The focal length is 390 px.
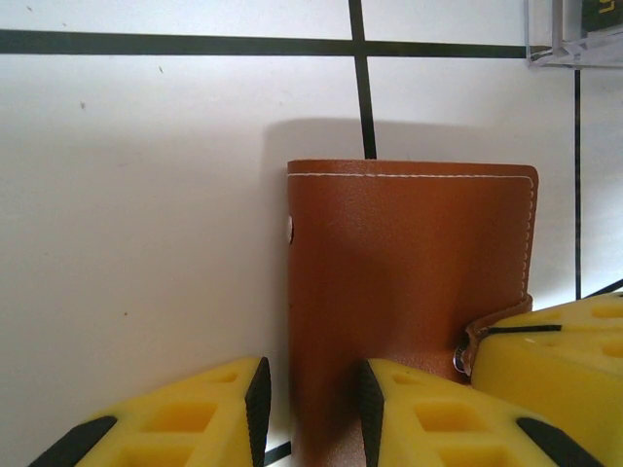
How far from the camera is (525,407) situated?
0.261 ft

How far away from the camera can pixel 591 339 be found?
79 millimetres

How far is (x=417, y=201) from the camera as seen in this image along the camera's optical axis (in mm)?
90

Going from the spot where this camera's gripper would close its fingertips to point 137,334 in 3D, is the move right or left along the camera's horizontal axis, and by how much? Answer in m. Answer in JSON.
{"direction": "left", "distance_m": 0.038}

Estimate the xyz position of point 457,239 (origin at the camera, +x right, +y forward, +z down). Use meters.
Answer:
(0.037, 0.097, 0.001)

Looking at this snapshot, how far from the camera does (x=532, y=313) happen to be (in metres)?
0.098

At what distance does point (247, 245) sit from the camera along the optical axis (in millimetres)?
90

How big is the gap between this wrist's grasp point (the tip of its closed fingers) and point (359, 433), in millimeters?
18

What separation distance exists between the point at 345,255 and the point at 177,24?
0.059 metres

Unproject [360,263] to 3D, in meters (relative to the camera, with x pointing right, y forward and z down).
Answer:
(0.011, 0.087, 0.006)

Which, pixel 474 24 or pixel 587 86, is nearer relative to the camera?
pixel 474 24

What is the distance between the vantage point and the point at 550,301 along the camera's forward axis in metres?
0.151

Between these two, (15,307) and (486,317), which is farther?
(486,317)

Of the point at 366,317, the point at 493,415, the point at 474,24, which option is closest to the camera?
the point at 493,415

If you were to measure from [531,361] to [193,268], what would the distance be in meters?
0.074

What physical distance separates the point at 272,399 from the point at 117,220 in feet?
0.188

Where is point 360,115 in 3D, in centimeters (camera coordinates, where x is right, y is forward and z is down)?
(1.3, 10.1, -3.2)

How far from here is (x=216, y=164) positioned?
85 millimetres

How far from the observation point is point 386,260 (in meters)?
0.089

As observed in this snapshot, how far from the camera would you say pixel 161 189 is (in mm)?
80

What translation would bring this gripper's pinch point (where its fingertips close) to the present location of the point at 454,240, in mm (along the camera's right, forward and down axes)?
(35, 3, -33)

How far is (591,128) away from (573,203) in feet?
0.101

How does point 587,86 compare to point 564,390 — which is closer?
point 564,390

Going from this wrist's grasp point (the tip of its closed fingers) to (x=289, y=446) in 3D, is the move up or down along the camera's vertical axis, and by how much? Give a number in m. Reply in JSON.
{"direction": "down", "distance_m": 0.022}

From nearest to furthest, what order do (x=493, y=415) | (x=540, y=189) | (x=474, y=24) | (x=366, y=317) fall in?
(x=493, y=415) < (x=366, y=317) < (x=474, y=24) < (x=540, y=189)

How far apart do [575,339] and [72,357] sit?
103mm
